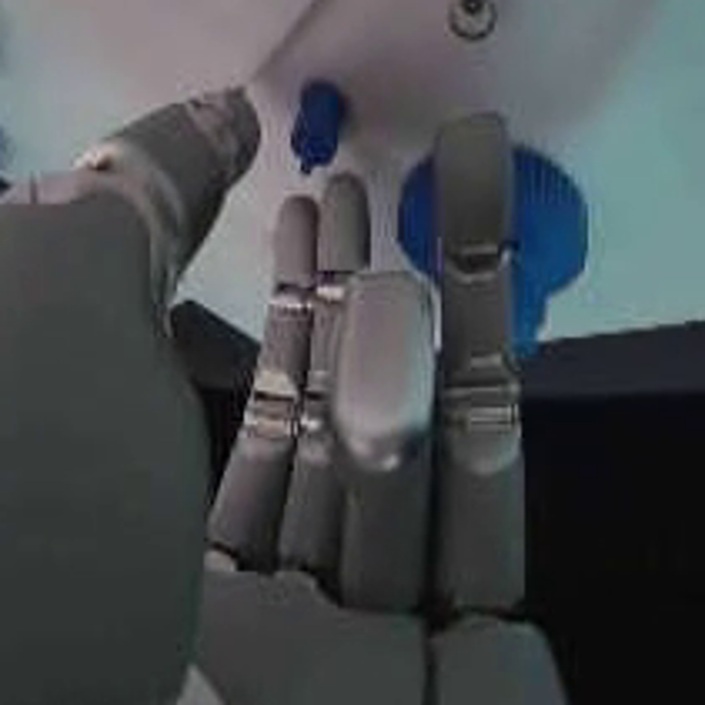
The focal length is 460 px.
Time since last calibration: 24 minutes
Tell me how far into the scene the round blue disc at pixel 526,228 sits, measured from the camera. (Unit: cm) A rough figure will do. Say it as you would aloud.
Thirteen centimetres.

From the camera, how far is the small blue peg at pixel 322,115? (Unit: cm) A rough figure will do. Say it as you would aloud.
Twelve centimetres.

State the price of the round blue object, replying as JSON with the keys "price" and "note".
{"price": null, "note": "The price can't be told from the photo."}

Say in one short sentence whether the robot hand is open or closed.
The robot hand is open.

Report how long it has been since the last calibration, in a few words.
24 minutes

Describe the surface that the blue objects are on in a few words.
A pale, whitish surface

